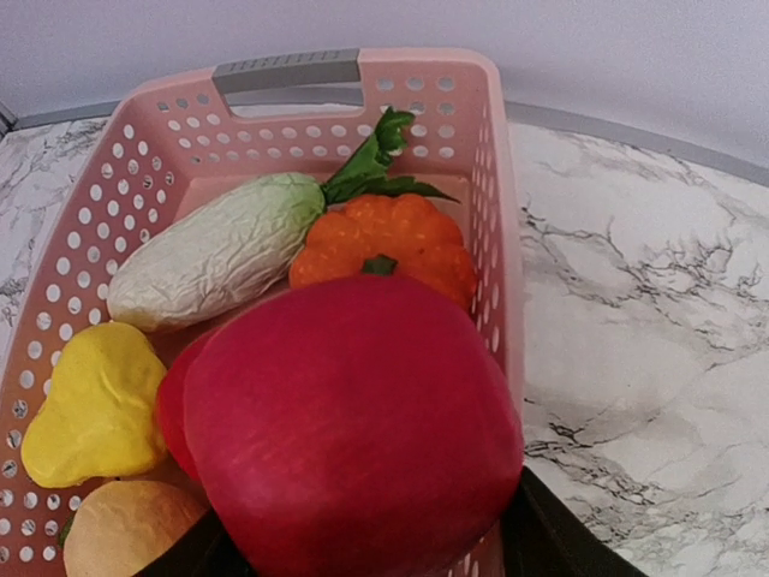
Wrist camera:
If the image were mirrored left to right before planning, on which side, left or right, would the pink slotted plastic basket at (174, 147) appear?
right

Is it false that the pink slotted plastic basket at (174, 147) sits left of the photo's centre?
no

